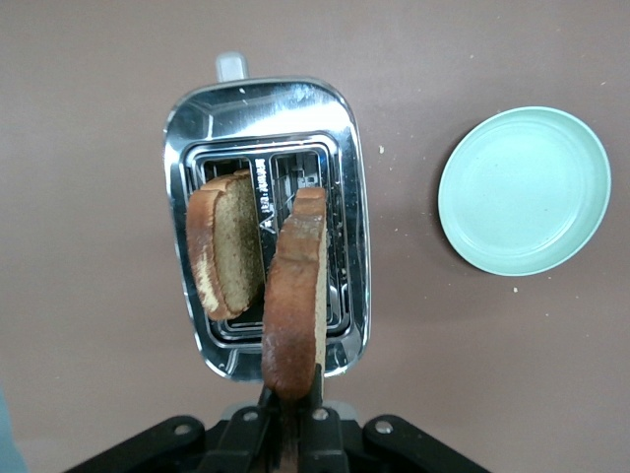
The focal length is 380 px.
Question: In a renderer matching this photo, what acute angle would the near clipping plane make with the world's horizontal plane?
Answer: 13°

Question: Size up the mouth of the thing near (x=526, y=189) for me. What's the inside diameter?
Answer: 7.4 inches

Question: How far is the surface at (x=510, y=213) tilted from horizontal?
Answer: 1°

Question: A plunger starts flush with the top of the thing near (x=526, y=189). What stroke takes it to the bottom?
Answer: 0.7 inches

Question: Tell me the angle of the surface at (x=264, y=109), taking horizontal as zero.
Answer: 3°

